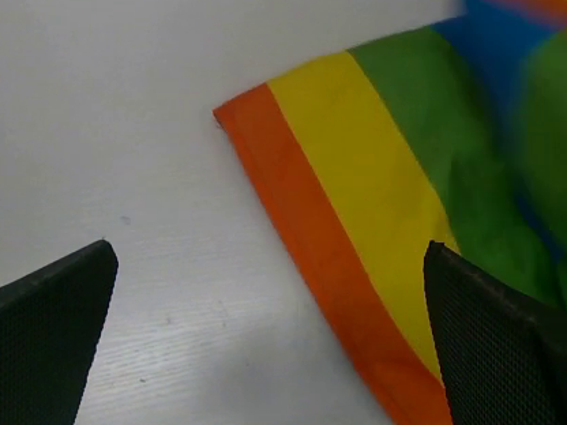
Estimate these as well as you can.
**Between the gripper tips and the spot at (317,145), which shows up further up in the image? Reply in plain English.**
The spot at (317,145) is further up in the image.

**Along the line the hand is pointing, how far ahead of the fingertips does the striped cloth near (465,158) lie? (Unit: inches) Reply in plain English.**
The approach-axis offset between the TCP and the striped cloth near (465,158) is 7.4 in.

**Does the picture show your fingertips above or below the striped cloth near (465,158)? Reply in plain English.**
The fingertips appear below the striped cloth near (465,158) in the picture.

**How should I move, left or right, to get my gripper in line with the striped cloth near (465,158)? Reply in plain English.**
Measured against the claw, the striped cloth near (465,158) lies right.

